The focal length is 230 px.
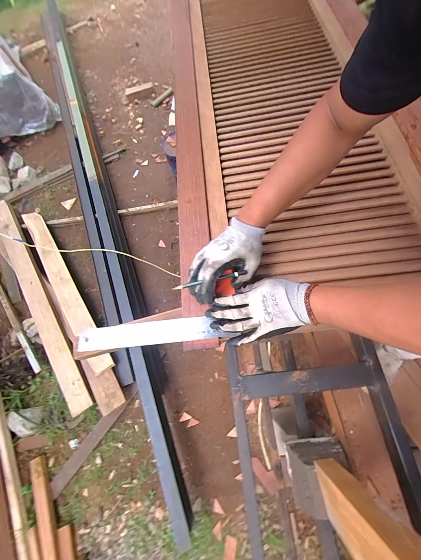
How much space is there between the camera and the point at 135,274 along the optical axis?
181.1cm

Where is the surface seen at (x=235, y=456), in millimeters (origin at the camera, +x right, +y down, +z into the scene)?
(160, 1146, 1468)

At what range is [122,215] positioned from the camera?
2149mm

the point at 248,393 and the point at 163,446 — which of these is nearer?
the point at 248,393

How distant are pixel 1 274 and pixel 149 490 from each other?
210.2 centimetres

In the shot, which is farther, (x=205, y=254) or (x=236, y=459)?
(x=236, y=459)

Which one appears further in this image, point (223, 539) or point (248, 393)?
point (223, 539)

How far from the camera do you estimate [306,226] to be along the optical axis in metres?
0.486

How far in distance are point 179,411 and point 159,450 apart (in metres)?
0.345

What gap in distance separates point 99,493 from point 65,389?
2.221ft

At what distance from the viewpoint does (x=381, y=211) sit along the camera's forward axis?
0.477 metres

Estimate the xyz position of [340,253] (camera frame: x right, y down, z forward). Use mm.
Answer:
(262, -53, 454)

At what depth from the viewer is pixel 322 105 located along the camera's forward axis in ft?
1.130

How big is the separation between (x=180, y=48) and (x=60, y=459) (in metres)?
2.278

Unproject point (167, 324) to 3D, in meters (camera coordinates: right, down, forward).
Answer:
(-0.079, 0.084, 0.421)

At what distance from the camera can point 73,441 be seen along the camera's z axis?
1.538m

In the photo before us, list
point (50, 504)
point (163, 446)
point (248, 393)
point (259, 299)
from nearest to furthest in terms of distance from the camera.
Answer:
1. point (259, 299)
2. point (248, 393)
3. point (163, 446)
4. point (50, 504)

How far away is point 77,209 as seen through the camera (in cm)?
223.1

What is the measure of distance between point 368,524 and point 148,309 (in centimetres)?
162.1

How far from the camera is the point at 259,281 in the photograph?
40.1 centimetres

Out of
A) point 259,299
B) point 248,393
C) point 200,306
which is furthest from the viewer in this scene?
point 248,393

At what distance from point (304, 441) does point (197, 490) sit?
1.005m

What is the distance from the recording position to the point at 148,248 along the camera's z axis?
6.651 feet
